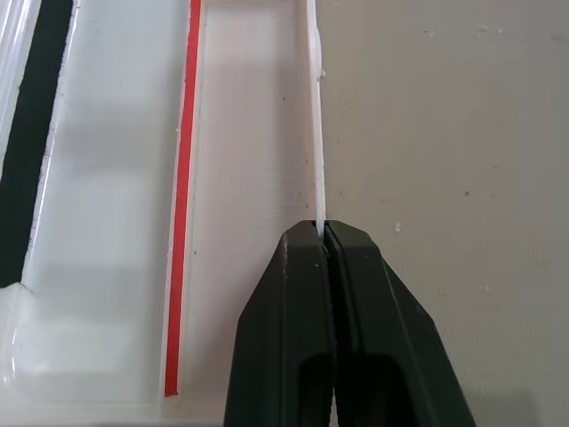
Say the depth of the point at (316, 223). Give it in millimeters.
96 millimeters.
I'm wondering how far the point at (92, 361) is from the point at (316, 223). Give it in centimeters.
6.8 centimeters.
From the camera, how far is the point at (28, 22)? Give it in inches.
4.9 inches.
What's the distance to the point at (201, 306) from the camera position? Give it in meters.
0.104 meters.
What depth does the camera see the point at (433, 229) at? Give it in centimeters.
10.7 centimeters.
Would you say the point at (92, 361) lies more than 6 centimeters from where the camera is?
Yes.
